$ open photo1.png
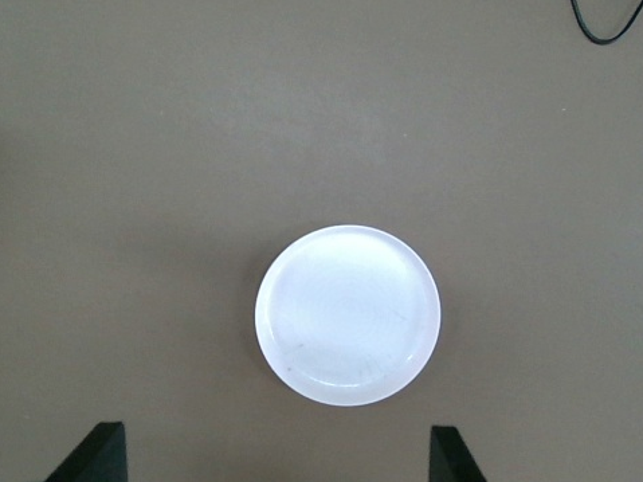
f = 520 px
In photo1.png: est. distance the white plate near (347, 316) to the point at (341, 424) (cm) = 12
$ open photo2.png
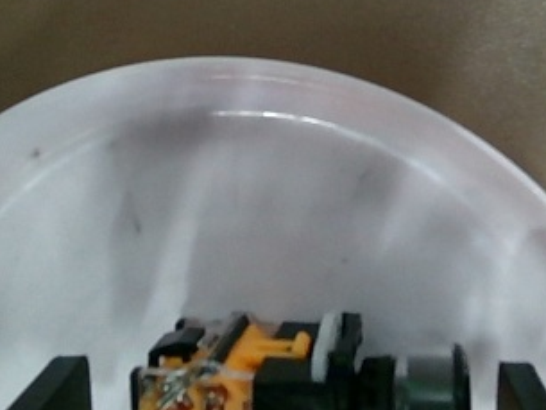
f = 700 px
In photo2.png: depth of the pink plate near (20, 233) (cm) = 16
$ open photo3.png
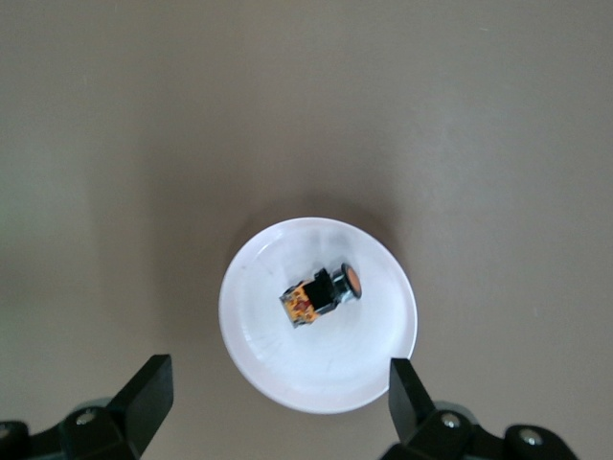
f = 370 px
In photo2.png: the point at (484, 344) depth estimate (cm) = 15
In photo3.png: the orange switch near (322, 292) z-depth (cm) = 32
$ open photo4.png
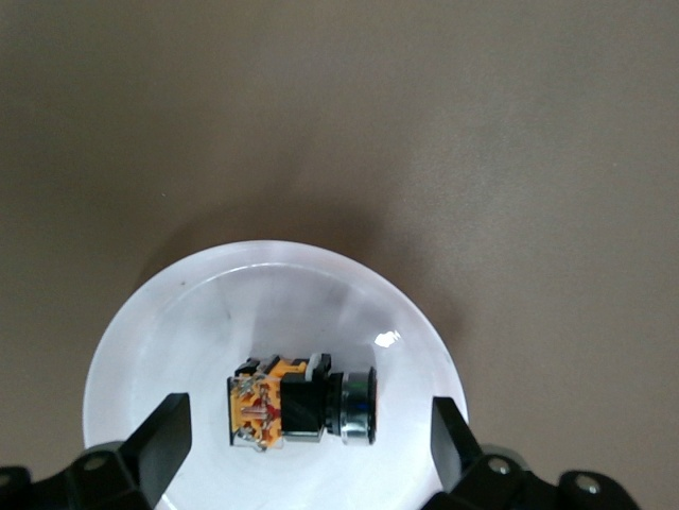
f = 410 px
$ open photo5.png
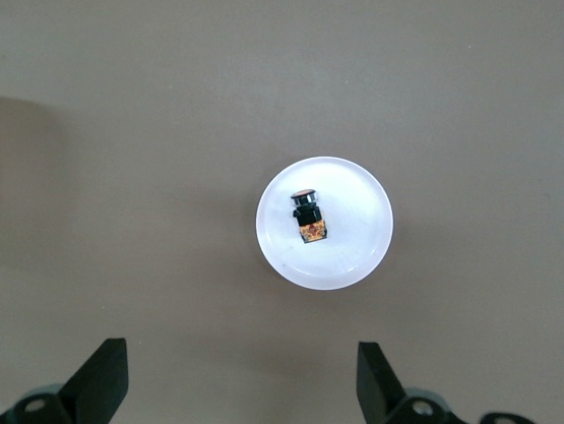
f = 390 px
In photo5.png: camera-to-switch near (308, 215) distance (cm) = 52
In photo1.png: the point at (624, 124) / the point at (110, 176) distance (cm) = 52
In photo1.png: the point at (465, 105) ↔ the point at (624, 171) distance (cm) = 18
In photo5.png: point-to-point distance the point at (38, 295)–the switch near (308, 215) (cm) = 45
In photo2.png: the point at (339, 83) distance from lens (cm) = 14
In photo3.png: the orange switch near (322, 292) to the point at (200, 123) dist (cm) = 20
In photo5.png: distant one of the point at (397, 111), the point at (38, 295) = point at (38, 295)
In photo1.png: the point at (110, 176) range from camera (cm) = 52
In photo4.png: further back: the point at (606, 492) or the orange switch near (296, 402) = orange switch near (296, 402)
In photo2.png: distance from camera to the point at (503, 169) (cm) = 14
